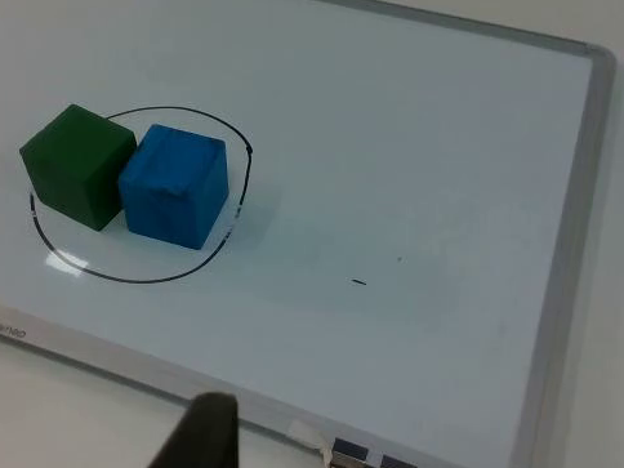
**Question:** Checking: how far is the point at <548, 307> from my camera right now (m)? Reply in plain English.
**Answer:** The z-distance from the camera to the point at <548, 307> is 0.465 meters.

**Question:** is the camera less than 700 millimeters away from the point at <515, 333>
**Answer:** Yes.

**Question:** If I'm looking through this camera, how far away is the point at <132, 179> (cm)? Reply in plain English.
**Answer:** Relative to the camera, the point at <132, 179> sits at a depth of 44.7 centimeters.

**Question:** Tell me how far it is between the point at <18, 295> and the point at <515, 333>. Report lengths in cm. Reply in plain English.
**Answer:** Measured point to point, the point at <18, 295> and the point at <515, 333> are 28.7 centimeters apart.

